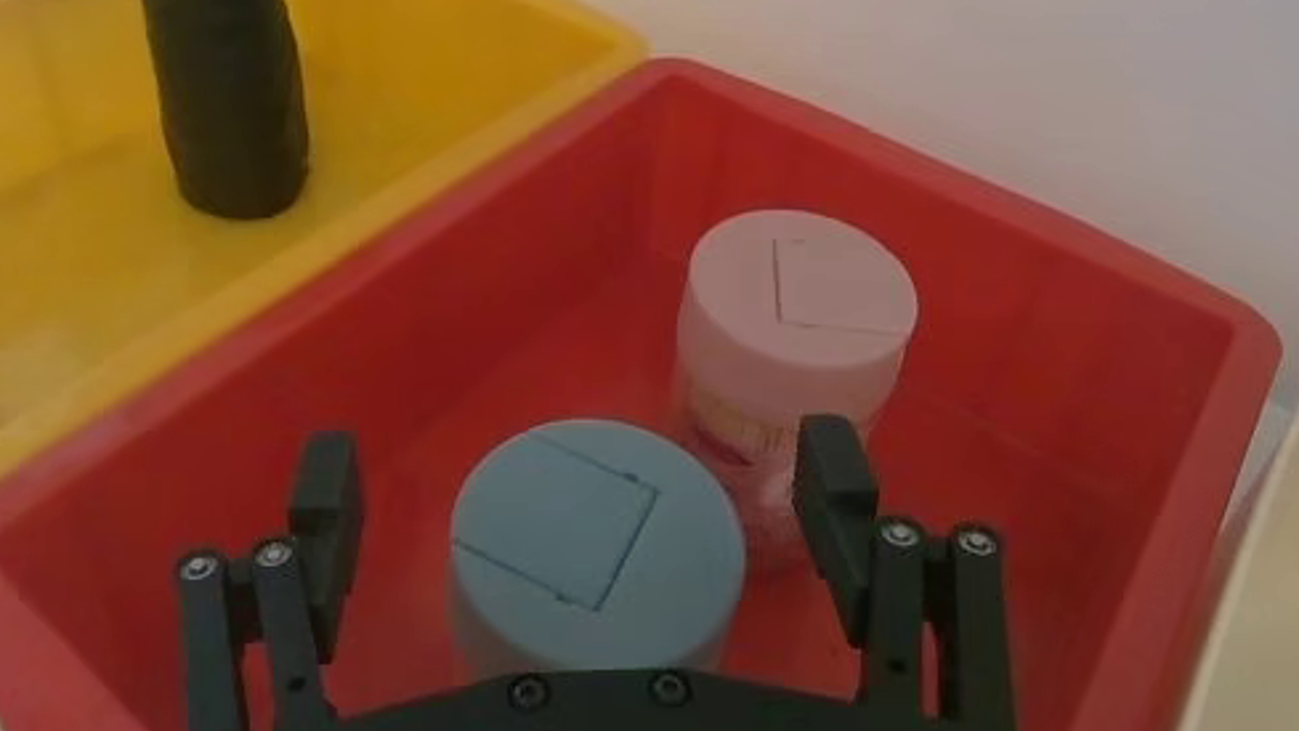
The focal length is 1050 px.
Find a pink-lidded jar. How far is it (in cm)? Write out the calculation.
Location: (798, 317)
Endpoints: (677, 351), (872, 421)
Apparent size = √((872 - 677)² + (421 - 351)²) = 207 px
Real size ≈ 4.6 cm
Distance from the camera = focal length × real size / apparent size = 1050 × 4.6 / 207 = 23.3 cm
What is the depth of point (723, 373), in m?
0.228
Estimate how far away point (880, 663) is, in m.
0.128
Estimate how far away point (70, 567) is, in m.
0.207
